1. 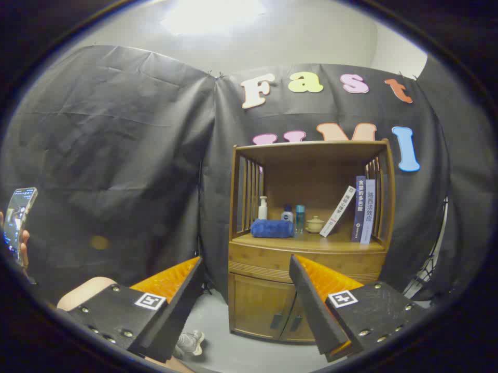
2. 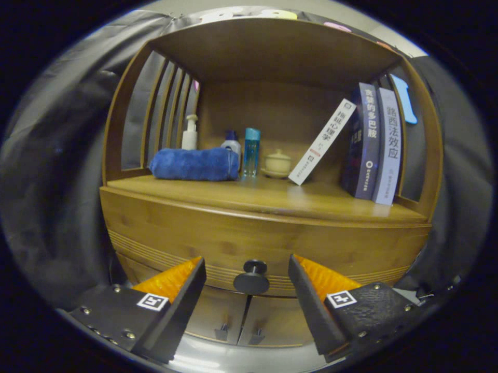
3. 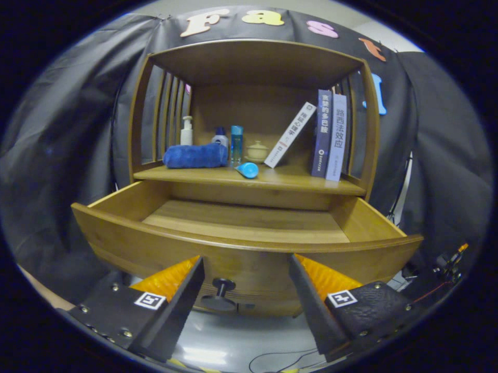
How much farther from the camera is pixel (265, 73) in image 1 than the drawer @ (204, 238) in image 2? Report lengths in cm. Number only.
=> 88.2
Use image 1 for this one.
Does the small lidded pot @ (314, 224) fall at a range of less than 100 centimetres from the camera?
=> yes
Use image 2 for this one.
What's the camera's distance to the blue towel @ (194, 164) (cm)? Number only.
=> 29.4
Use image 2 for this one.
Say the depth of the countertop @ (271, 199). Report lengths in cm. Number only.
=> 21.5
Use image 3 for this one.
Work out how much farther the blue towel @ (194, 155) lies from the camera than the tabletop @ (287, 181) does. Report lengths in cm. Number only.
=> 6.6
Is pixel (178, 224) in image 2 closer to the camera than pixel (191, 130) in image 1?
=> yes
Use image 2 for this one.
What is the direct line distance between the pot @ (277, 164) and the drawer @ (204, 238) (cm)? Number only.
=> 28.9
